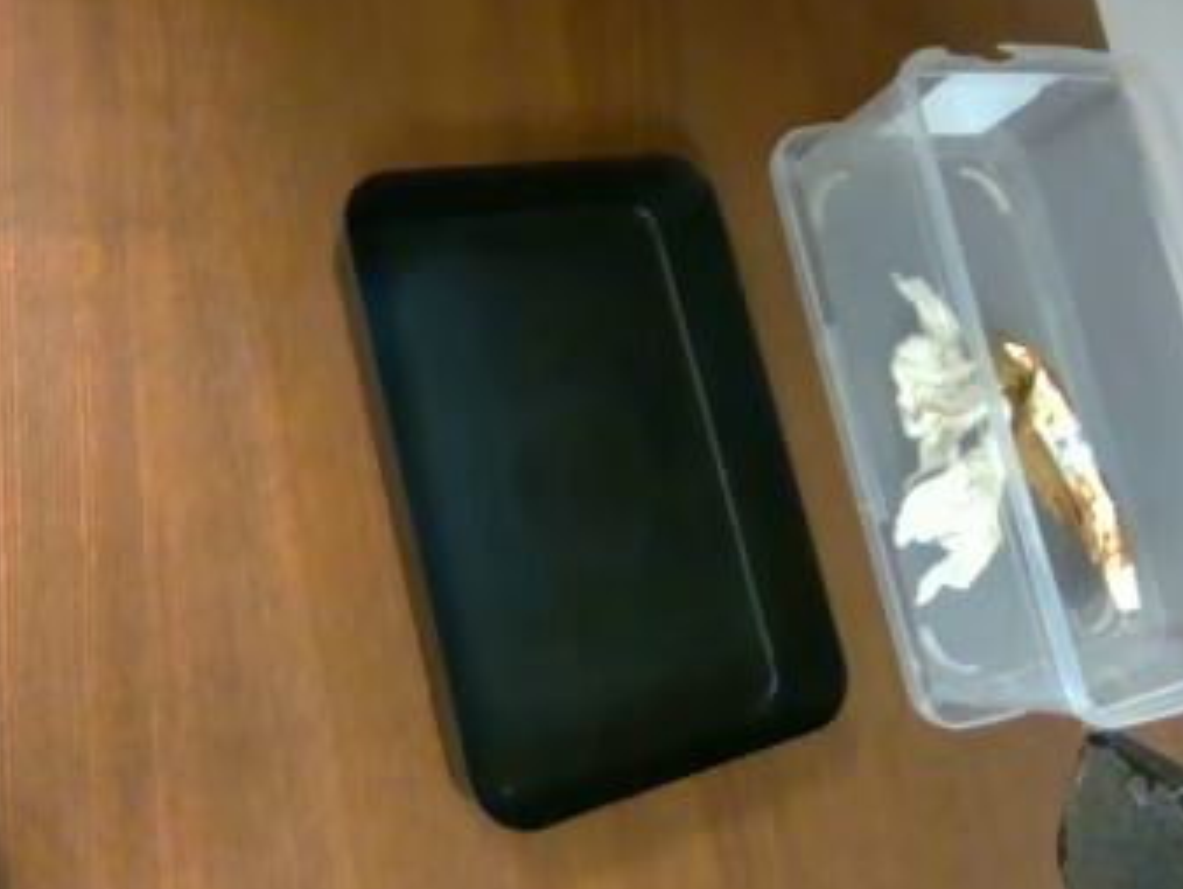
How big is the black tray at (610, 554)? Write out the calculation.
Physical size ≈ 28.0 cm
Edges: (503, 171), (669, 778)
Size in pixels = √((669 − 503)² + (778 − 171)²) = 629 px
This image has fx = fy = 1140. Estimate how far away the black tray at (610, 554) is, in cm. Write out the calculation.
Depth = focal length × physical size ÷ size in pixels = 1140 × 28.0 ÷ 629 = 50.7 cm
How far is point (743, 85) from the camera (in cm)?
61.6
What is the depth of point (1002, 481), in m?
0.52
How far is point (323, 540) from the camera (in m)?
0.46
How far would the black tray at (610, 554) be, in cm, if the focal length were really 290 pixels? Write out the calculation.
Depth = focal length × physical size ÷ size in pixels = 290 × 28.0 ÷ 629 = 12.9 cm
